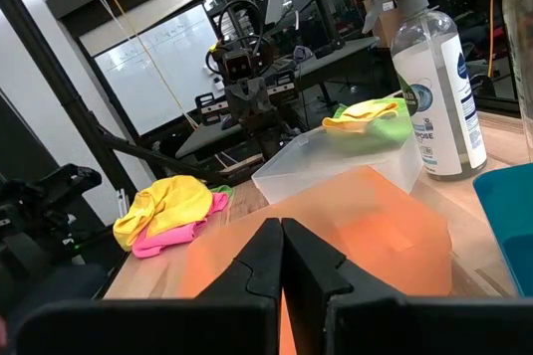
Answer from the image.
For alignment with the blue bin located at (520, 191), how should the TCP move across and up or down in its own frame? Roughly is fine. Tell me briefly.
Move 23 cm to the right and 6 cm down.
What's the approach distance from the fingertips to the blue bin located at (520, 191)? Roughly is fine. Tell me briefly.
About 17 cm, forward only.
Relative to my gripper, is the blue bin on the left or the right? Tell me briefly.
Right!
